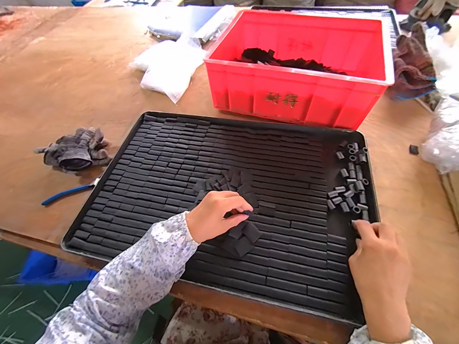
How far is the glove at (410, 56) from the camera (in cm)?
54.8
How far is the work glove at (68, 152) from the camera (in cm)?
51.3
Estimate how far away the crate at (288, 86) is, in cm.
54.9
